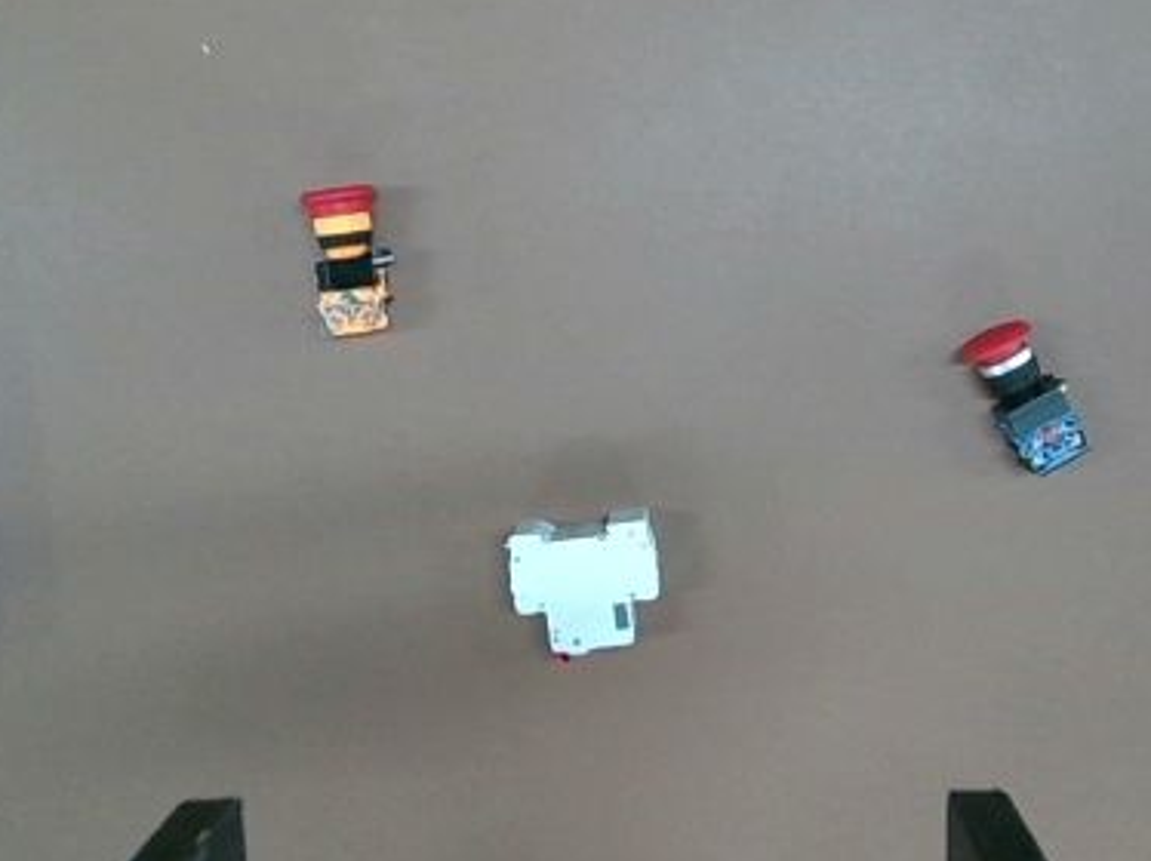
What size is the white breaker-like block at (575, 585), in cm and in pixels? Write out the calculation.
Physical span: about 7.6 cm
Edge pixels: (512, 593), (656, 577)
Span in the image = sqrt((656 - 512)^2 + (593 - 577)^2) = 145 px
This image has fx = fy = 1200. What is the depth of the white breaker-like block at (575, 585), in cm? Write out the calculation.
Depth = focal length * physical span / span in the image = 1200 * 7.6 / 145 = 62.9 cm
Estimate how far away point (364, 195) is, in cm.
61.8
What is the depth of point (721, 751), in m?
0.675
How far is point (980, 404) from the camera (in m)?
0.654
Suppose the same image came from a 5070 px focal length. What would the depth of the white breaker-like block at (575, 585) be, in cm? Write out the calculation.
Depth = focal length * physical span / span in the image = 5070 * 7.6 / 145 = 265.7 cm
